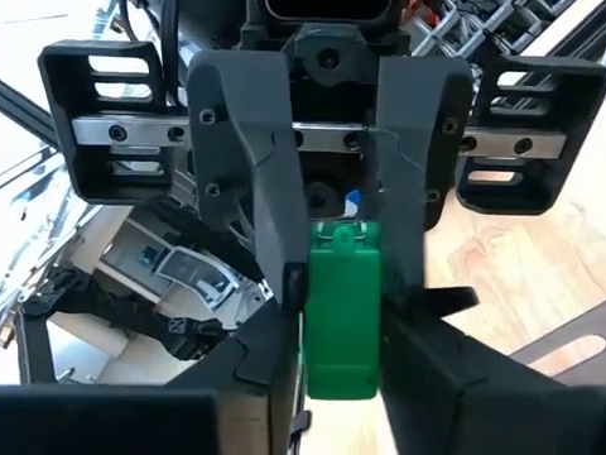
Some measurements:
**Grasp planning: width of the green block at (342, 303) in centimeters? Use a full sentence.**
The green block at (342, 303) is approximately 1.6 cm in width.

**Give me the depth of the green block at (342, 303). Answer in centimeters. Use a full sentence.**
The camera is separated from the green block at (342, 303) by 8.8 cm.

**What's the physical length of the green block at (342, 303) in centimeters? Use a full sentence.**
A ruler laid along the green block at (342, 303) would read about 3.9 cm.

